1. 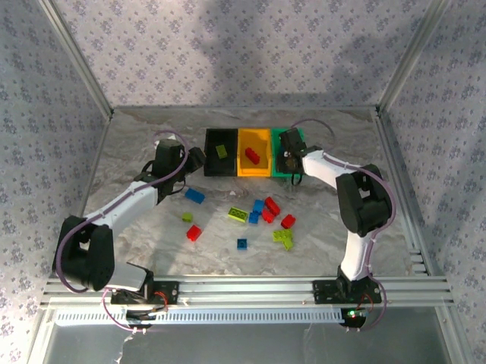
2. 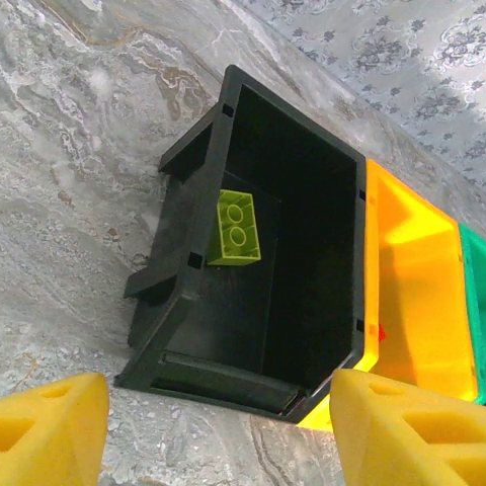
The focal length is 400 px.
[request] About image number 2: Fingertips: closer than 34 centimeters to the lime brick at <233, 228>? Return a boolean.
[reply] True
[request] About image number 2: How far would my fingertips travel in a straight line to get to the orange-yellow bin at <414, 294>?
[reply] 29.4 centimeters
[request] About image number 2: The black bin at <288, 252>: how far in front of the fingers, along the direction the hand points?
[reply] 20.0 centimeters
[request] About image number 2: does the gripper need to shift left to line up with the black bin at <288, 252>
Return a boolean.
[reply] False
